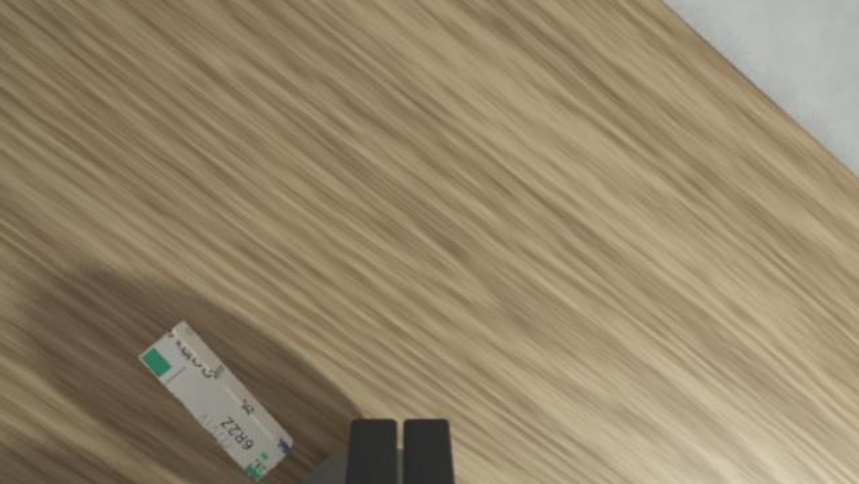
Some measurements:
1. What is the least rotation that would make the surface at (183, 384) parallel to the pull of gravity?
~90 deg
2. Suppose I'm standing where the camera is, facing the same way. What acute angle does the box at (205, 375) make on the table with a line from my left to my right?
~51 deg
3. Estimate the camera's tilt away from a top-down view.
~8 deg
